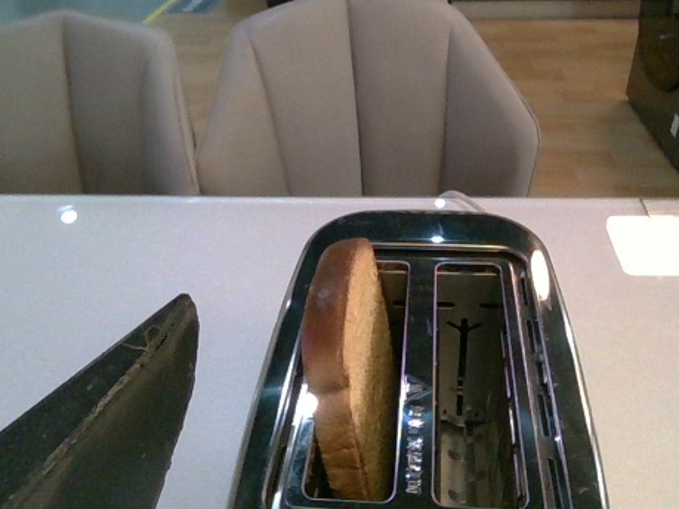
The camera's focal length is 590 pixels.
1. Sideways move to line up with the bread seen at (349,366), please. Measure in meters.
left: 0.025 meters
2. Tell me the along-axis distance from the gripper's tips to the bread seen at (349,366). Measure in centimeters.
around 9.9 centimeters
